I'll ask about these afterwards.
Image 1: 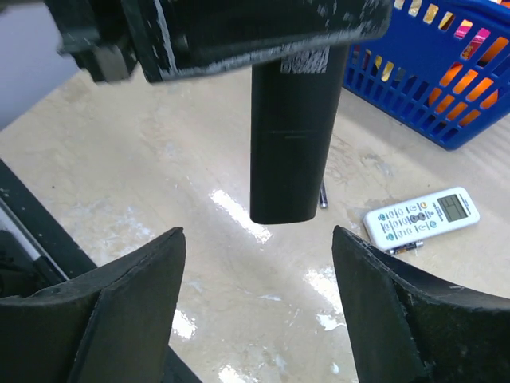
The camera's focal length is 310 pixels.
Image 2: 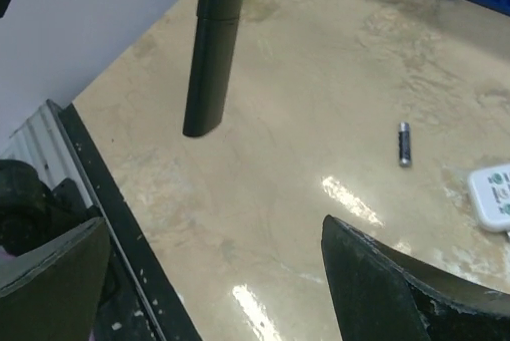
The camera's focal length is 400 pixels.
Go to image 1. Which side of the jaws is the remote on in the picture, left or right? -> right
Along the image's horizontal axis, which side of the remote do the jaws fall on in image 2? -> left
